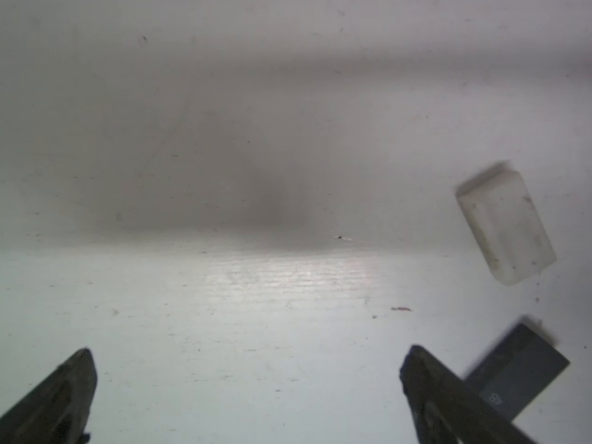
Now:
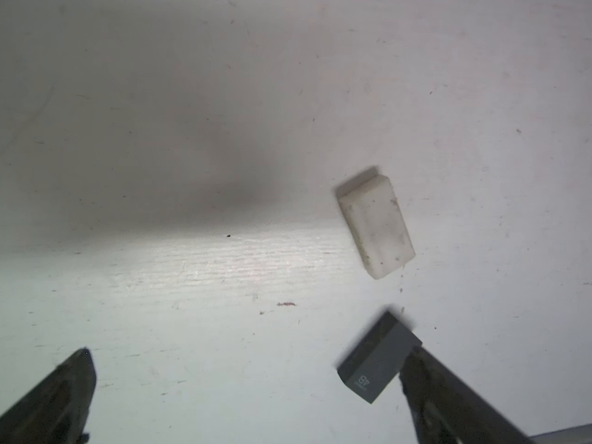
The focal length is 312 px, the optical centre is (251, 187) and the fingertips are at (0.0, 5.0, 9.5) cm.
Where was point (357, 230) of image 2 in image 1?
[482, 231]
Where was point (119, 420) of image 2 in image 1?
[237, 411]
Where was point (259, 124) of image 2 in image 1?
[369, 125]
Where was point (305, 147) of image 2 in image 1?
[419, 145]
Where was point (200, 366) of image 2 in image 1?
[313, 367]
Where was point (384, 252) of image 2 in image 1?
[517, 256]
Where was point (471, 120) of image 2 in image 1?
out of view
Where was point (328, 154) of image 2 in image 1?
[445, 151]
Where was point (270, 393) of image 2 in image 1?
[384, 402]
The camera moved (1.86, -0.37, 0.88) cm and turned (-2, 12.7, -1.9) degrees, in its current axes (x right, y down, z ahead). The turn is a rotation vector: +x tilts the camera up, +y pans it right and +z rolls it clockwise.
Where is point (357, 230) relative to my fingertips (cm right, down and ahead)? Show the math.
Match in image 1: (482, 231)
Lens distortion: small
Without the rotation = (482, 231) rotated by (2, -12.7, 1.9) degrees = (387, 221)
Parallax in x = 387 − 357 = 30 px
Pixels from centre = 387 − 251 = 136 px
Depth = (focal length × move right − pixels from centre × move ahead) / parallax = (312 × 1.86 − 136 × 0.88) / 30 = (580.32 − 119.68) / 30 = 460.64 / 30 = 15.4 cm
Right of the camera = (x − centre x) × depth / focal length = (357 − 251) × 15.4 / 312 = 5.2 cm
Down from the camera = (y − centre y) × depth / focal length = (230 − 187) × 15.4 / 312 = 2.1 cm
From the fingertips = (right, down, depth) − fingertips = (5.2, 2.1, 15.4) − (0.0, 5.0, 9.5) = (5.2, -2.9, 5.9) cm
Is that point where the fingertips would close? no
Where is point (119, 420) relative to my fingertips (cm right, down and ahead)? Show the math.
Match in image 1: (237, 411)
Lens distortion: small
Without the rotation = (237, 411) rotated by (2, -12.7, 1.9) degrees = (160, 401)
Parallax in x = 160 − 119 = 41 px
Pixels from centre = 160 − 251 = -91 px
Depth = (focal length × move right − pixels from centre × move ahead) / parallax = (312 × 1.86 − (-91) × 0.88) / 41 = (580.32 − (-80.08)) / 41 = 660.4 / 41 = 16.1 cm
Right of the camera ≈ -6.8 cm
Down from the camera ≈ 11.3 cm
From the fingertips = (right, down, depth) − fingertips = (-6.8, 11.3, 16.1) − (0.0, 5.0, 9.5) = (-6.8, 6.3, 6.6) cm
Is that point where the fingertips would close? no
